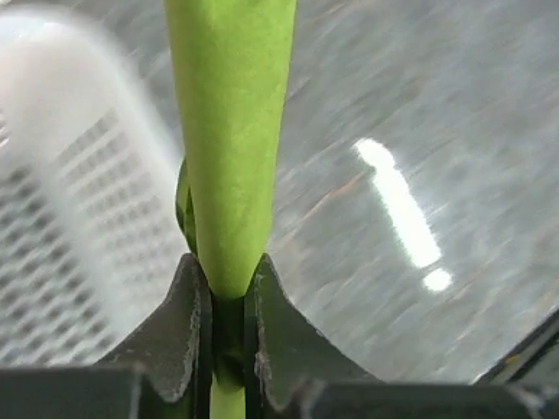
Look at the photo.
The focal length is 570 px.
In this image, the depth of the point at 244,202 is roughly eleven centimetres.
The actual distance between the point at 179,377 and the point at 527,189 is close to forty-six centimetres.
Seen from the camera, the point at 527,189 lies at a depth of forty-eight centimetres.
Measured point to point, the point at 101,249 and the point at 405,182 are twenty-three centimetres apart.
Measured from the camera, the point at 101,249 is thirty centimetres away.
distance from the point at 188,39 to the point at 295,195 is roughly thirty centimetres
The distance from the camera to the point at 179,377 is seven centimetres.
The camera's distance to the point at 295,195 comes out to thirty-eight centimetres.
